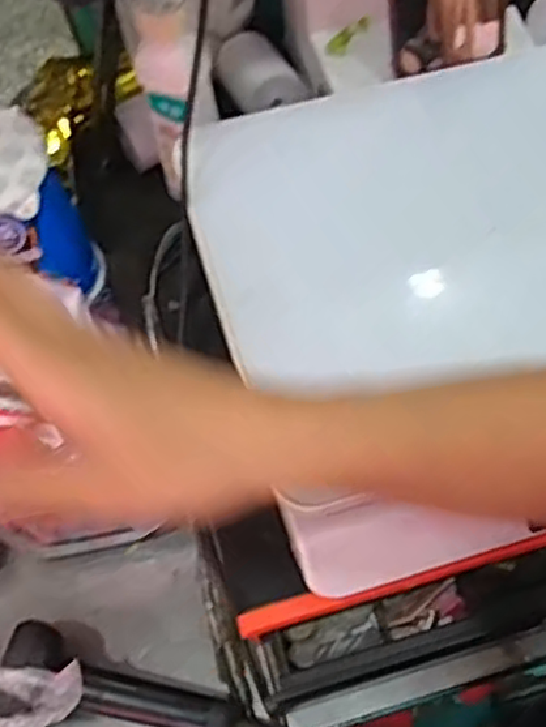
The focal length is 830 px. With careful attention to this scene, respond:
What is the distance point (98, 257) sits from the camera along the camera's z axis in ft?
1.975

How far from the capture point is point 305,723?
0.540 metres

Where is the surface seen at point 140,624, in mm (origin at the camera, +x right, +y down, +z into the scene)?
(-95, 193, 591)

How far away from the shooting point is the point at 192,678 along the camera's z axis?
0.576m

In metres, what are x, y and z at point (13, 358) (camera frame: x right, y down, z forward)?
(-0.082, 0.002, 0.286)

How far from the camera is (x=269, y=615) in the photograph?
479mm

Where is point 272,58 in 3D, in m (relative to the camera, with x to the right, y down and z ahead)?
(0.005, -0.207, 0.633)

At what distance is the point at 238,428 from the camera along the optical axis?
286 millimetres

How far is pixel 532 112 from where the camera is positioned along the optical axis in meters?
0.549

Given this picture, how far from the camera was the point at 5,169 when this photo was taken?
1.633 feet

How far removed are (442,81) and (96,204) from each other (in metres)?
0.258

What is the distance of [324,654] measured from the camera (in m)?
0.517

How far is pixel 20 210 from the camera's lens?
1.628 feet
